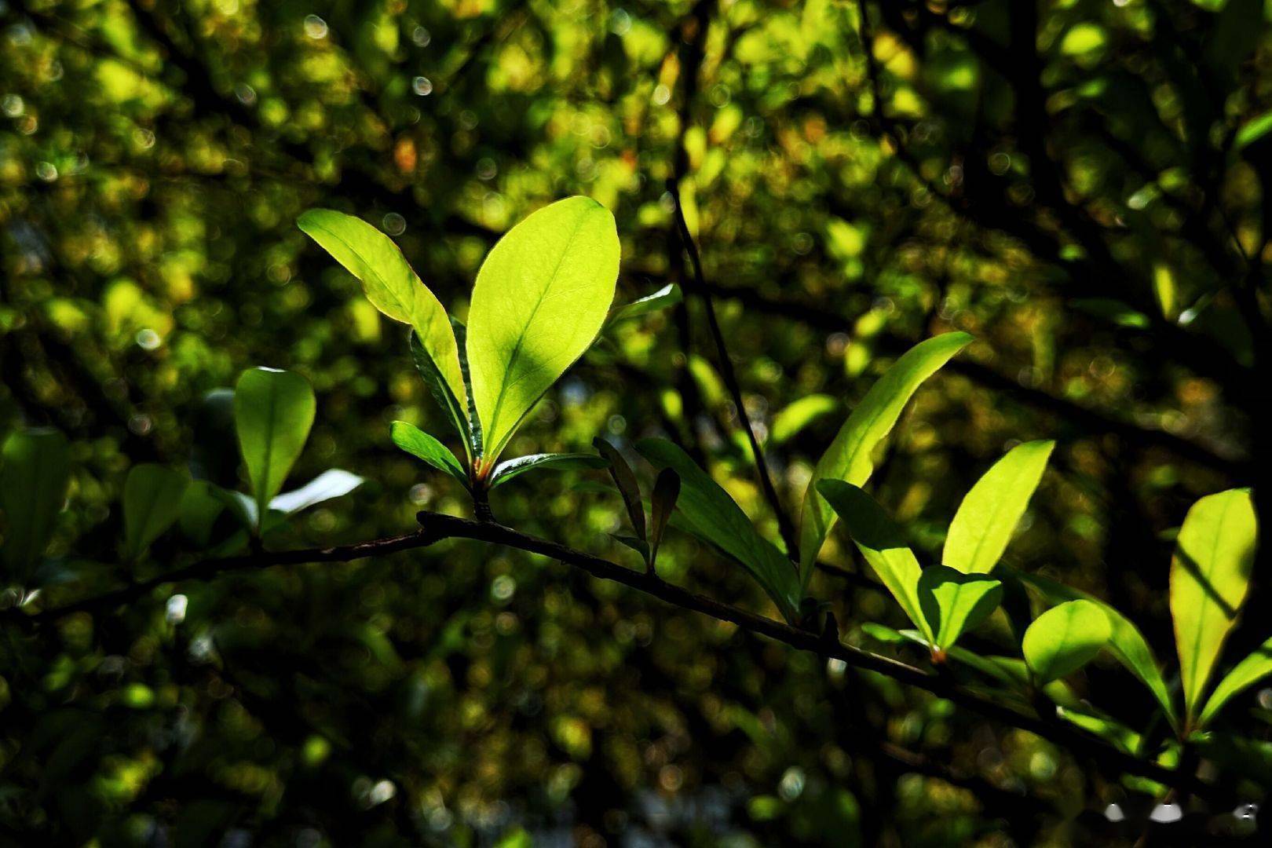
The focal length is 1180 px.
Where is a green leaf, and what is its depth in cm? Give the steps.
Pixel: (539, 309)
Edge pixels: (485, 457), (586, 197)
Apparent span = √((586 - 485)² + (457 - 197)²) = 279 px
Actual span ≈ 4.3 cm
Depth = focal length · actual span / apparent span = 1180 · 4.3 / 279 = 18.2 cm
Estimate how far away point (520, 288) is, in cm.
18.1
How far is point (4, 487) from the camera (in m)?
0.233
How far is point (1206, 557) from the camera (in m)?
0.201
